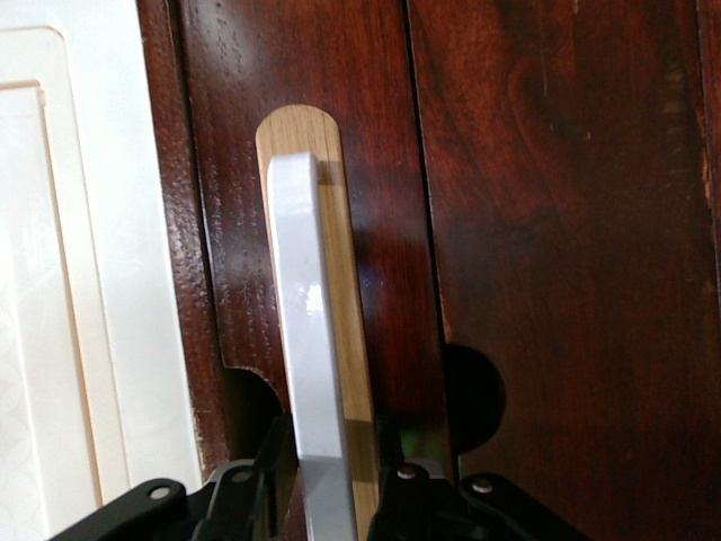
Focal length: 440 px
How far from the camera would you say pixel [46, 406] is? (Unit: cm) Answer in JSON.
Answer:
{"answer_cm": 17.0}
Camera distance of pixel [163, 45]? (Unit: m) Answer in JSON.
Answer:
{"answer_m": 0.157}
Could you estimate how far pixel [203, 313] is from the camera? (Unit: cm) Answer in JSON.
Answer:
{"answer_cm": 16.4}
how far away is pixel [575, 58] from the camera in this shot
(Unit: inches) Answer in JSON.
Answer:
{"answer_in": 5.8}
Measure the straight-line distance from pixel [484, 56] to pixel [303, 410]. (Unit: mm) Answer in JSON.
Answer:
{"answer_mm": 132}
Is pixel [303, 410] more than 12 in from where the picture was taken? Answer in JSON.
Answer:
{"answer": false}
